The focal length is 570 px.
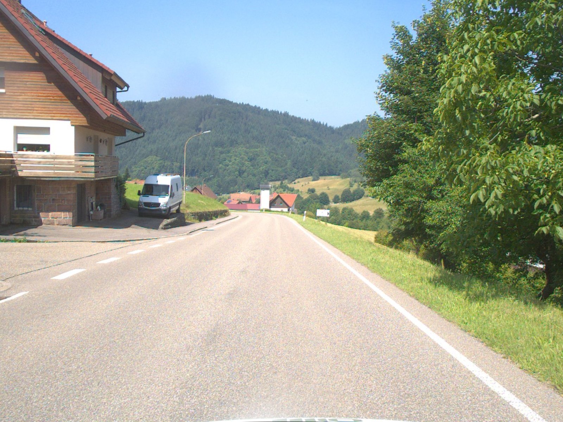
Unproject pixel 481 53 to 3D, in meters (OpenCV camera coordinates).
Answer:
(2.75, -2.06, 7.75)

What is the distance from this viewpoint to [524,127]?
9535 millimetres

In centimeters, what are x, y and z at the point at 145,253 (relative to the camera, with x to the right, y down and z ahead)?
(-412, 122, 1732)

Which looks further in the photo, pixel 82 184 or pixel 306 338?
pixel 82 184

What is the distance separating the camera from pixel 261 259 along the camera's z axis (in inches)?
633

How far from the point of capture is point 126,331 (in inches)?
273

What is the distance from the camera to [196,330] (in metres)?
6.98

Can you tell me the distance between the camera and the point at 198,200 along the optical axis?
61427 mm

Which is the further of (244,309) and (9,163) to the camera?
(9,163)

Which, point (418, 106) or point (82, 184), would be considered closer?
point (418, 106)

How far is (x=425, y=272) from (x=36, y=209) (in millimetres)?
21600

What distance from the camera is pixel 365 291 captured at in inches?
407

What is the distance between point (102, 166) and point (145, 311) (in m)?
25.3

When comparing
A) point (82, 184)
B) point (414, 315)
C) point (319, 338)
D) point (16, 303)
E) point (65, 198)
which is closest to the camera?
point (319, 338)

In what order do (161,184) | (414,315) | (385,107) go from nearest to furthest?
1. (414,315)
2. (385,107)
3. (161,184)

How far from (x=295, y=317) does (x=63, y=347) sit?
3.09 meters

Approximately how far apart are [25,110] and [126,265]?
17.2m

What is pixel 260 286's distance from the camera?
10.9 metres

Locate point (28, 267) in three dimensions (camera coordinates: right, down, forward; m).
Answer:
(-5.60, 1.20, 12.66)

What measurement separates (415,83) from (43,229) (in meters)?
17.4

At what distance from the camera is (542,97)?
30.9 feet

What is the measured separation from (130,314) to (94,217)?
2543cm

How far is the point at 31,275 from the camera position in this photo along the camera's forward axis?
458 inches
